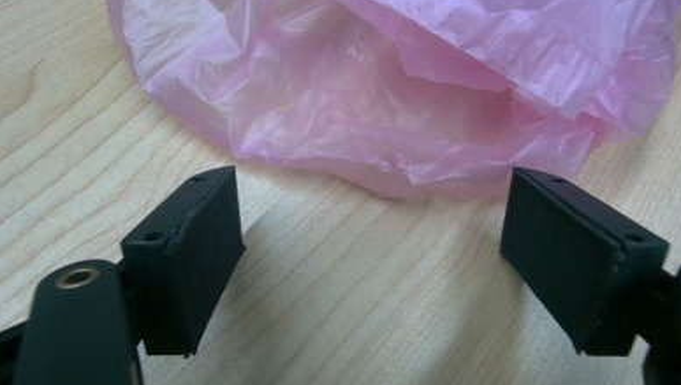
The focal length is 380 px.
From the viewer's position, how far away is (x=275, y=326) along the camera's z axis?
3.87 inches

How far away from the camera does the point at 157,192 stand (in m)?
0.114

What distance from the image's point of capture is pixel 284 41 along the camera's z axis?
129 millimetres

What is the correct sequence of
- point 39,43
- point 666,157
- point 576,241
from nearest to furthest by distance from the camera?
point 576,241 < point 666,157 < point 39,43

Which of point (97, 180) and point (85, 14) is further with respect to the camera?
point (85, 14)

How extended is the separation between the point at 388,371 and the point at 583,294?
48mm

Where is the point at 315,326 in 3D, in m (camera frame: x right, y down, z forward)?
(-0.006, 0.034, 0.098)

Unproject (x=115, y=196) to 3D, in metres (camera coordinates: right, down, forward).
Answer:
(-0.067, 0.001, 0.114)

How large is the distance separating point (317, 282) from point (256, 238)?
2.2 centimetres

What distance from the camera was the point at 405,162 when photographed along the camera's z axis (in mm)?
116

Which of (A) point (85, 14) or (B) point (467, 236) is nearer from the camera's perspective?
(B) point (467, 236)

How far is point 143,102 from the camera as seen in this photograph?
12.9cm

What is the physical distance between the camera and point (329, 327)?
0.098 metres

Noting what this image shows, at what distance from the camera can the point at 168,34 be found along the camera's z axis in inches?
4.98

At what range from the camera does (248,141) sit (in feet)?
0.396

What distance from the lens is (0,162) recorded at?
119 mm

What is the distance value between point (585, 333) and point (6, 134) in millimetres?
169

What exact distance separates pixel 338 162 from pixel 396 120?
0.081 feet

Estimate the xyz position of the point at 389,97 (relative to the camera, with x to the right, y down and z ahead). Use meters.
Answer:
(0.017, -0.032, 0.130)

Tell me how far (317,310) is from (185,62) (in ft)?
0.291

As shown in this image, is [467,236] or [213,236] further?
[467,236]

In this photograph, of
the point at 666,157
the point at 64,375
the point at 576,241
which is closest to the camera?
the point at 64,375

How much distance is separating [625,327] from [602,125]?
6.0cm
